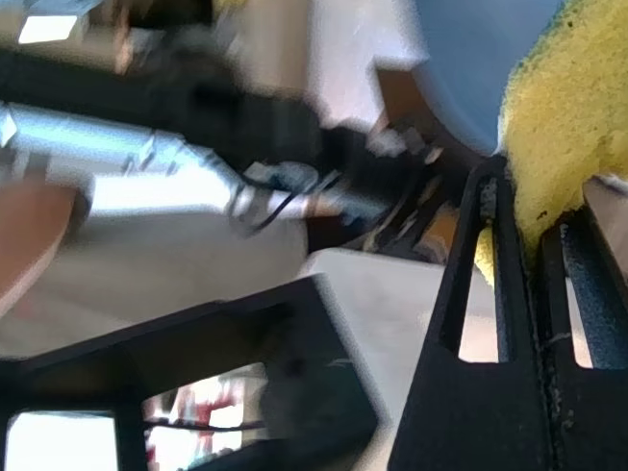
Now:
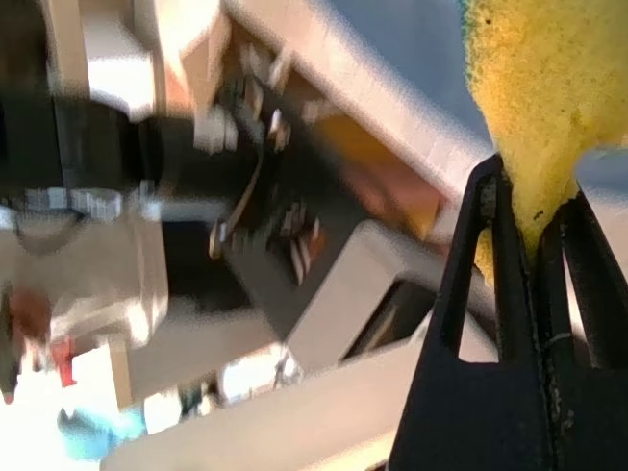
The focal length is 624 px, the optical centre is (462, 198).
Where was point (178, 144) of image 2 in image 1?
[358, 145]
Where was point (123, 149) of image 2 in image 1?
[320, 140]
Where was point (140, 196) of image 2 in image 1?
[325, 180]
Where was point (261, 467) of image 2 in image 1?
[417, 297]
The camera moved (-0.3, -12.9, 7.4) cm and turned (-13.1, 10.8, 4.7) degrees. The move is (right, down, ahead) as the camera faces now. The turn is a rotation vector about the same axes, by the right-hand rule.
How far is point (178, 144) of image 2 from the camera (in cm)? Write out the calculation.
Same point in image 1: (358, 145)
Lens distortion: small
Corrected for the turn = (358, 145) rotated by (13.1, -10.8, -4.7) degrees = (212, 3)
Disparity in y = 3 − 144 = -141 px
Pixels from centre = 3 − 198 = -195 px
Depth = (focal length × move down − pixels from centre × move ahead) / disparity = (624 × (-12.9) − (-195) × 7.4) / (-141) = (-8049.6 − (-1443)) / (-141) = -6606.6 / (-141) = 46.9 cm
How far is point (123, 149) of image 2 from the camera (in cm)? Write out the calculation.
Same point in image 1: (320, 140)
Lens distortion: small
Corrected for the turn = (320, 140) rotated by (13.1, -10.8, -4.7) degrees = (167, 0)
Disparity in y = 0 − 149 = -149 px
Pixels from centre = 0 − 198 = -198 px
Depth = (focal length × move down − pixels from centre × move ahead) / disparity = (624 × (-12.9) − (-198) × 7.4) / (-149) = (-8049.6 − (-1465.2)) / (-149) = -6584.4 / (-149) = 44.2 cm
